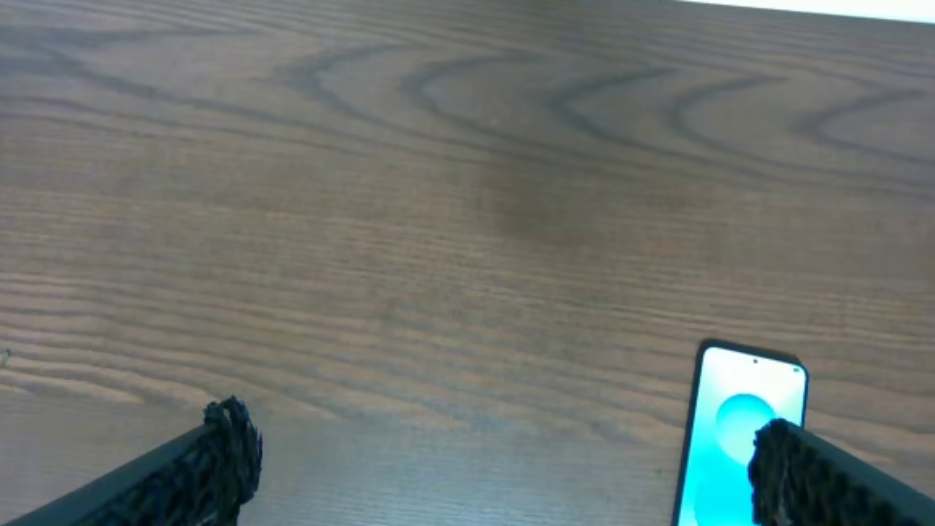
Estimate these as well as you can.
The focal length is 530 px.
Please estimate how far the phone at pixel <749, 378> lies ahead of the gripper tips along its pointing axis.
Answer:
~21.5 centimetres.
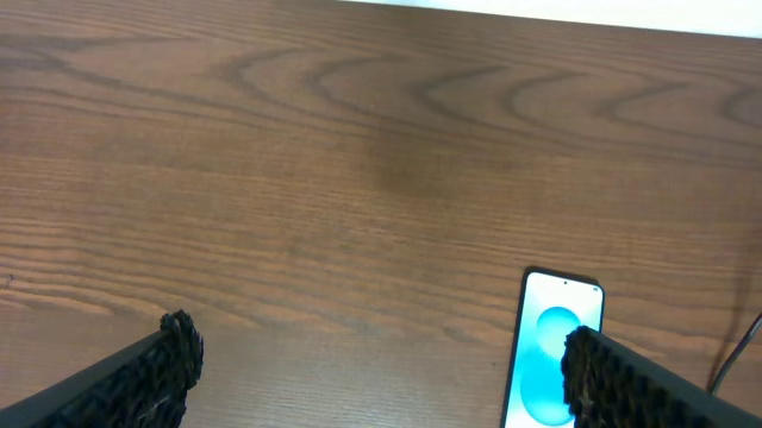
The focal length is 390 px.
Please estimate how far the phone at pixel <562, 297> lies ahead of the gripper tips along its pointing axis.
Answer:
~21.4 centimetres.
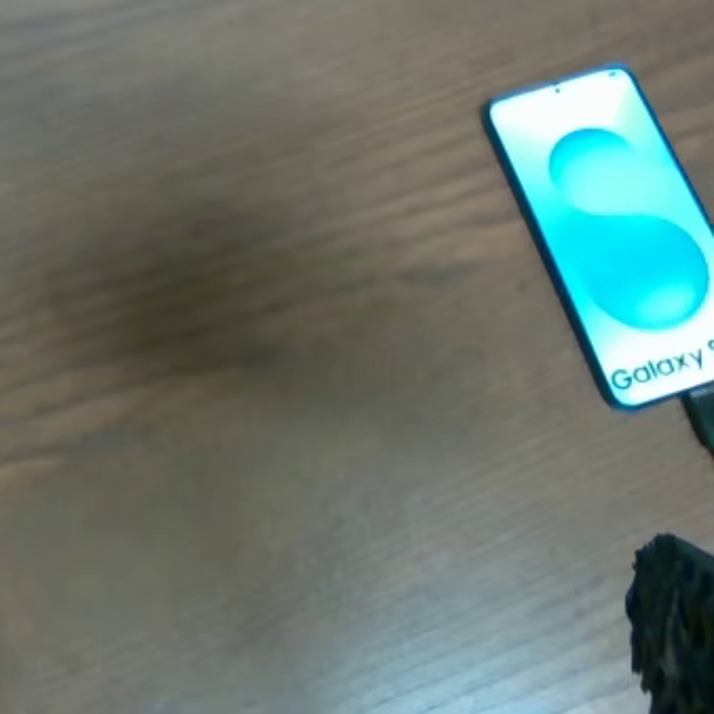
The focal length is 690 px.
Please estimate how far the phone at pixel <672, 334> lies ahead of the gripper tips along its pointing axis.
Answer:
~19.2 centimetres.
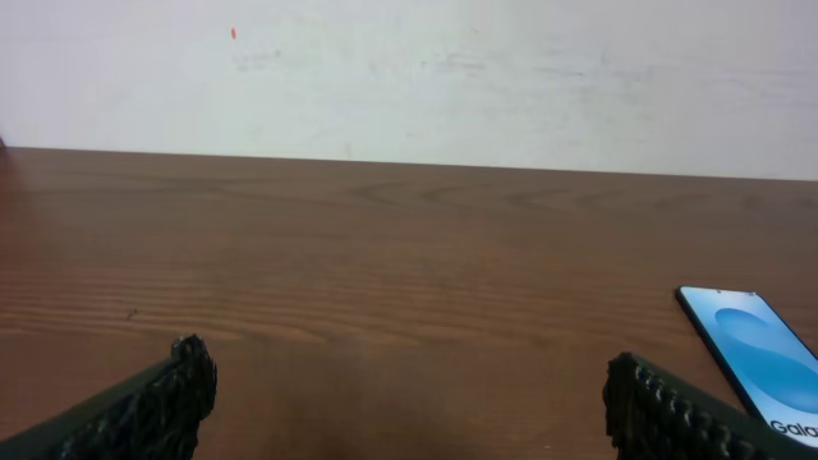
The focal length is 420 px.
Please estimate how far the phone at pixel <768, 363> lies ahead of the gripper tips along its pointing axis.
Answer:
~16.3 centimetres.
